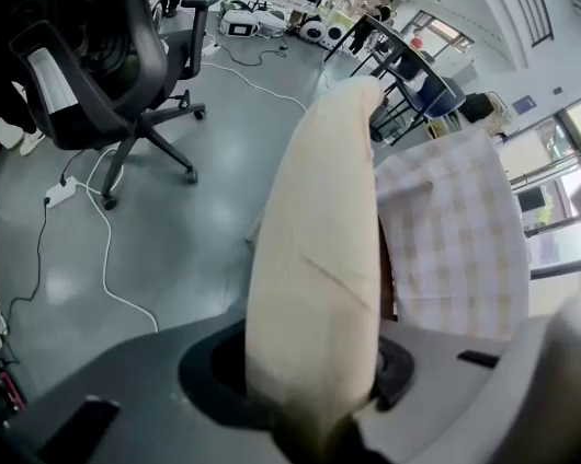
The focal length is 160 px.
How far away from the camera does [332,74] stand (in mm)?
1283

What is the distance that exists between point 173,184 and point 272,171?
18.18 inches

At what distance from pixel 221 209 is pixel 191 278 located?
1.004ft

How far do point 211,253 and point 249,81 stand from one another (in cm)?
116.4

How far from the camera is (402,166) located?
388 millimetres

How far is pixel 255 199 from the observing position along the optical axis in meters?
0.735

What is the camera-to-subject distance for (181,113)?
58.4cm

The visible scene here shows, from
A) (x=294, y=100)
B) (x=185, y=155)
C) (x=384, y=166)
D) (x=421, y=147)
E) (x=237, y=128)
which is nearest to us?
(x=421, y=147)

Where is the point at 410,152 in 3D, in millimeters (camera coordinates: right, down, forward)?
(330, -219, 364)

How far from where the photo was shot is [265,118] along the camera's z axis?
2.815ft

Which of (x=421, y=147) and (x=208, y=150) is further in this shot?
(x=208, y=150)

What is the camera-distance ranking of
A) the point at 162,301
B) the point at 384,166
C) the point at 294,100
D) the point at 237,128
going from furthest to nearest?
the point at 294,100, the point at 237,128, the point at 162,301, the point at 384,166

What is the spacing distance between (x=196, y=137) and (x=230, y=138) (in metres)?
0.172

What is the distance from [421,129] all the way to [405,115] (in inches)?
56.58

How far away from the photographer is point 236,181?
72.1 cm

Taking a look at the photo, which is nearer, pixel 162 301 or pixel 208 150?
pixel 162 301

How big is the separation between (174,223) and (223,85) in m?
0.936

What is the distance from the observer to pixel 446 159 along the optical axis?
0.301 m

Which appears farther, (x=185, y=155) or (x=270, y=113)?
(x=270, y=113)

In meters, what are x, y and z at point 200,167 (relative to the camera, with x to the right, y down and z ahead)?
(-0.414, -0.289, 0.674)

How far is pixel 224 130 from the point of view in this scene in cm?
75.2

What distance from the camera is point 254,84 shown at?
0.897 m

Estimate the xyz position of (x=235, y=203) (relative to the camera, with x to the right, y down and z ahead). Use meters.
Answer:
(-0.242, -0.126, 0.699)
